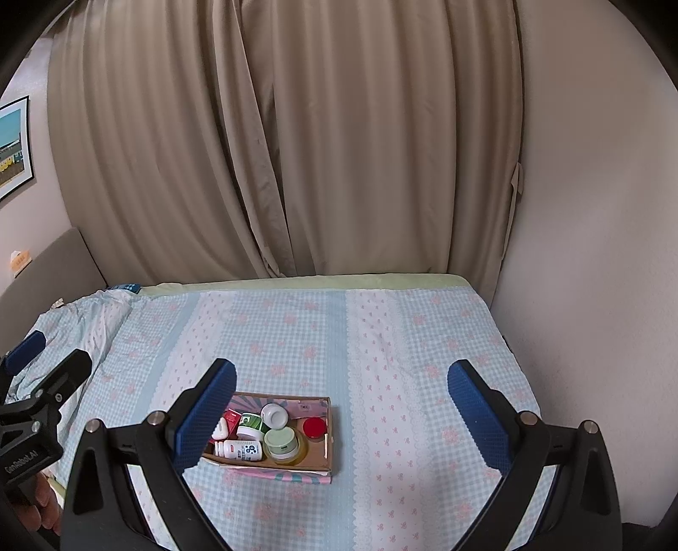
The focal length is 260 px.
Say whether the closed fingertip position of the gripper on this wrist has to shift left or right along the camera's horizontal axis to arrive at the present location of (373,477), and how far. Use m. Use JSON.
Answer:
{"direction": "right", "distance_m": 0.062}

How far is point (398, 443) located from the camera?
0.47 m

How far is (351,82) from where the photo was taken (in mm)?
608

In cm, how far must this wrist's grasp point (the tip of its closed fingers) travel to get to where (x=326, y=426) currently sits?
43.8

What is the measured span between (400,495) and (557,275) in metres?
0.72

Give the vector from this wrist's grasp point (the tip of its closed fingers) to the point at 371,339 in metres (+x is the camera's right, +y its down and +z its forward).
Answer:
(0.084, 0.112, 0.578)

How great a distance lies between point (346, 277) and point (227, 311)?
43.6 cm

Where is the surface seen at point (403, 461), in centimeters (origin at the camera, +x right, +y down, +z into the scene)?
(12.8, 35.7, 43.4)

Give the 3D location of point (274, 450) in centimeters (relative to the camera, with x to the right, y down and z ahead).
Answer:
(-12.6, 31.5, 41.8)

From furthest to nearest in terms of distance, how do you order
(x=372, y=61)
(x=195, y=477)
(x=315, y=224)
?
(x=315, y=224) > (x=372, y=61) > (x=195, y=477)

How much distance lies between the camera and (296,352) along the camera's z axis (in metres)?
0.68

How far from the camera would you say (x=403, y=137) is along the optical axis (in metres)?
0.69

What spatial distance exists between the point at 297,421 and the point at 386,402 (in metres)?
0.20

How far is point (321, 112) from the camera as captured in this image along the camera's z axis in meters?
0.66

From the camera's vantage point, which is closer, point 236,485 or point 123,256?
point 236,485

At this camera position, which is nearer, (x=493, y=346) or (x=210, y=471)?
(x=210, y=471)

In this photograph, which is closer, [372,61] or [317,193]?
[372,61]

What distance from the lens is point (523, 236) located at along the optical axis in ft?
2.51

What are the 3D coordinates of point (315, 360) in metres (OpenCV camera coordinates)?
(-0.066, 0.196, 0.660)

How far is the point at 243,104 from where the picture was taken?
0.62 meters

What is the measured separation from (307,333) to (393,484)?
0.47m

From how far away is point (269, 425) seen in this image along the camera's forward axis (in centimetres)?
45.0

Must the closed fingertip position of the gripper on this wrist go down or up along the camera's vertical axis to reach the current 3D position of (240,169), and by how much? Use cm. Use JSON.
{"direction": "up", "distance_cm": 39.8}

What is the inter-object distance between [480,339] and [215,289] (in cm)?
92.8

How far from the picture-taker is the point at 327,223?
0.88 m

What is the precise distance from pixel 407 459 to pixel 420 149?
0.86 metres

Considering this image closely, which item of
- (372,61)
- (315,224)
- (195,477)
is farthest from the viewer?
(315,224)
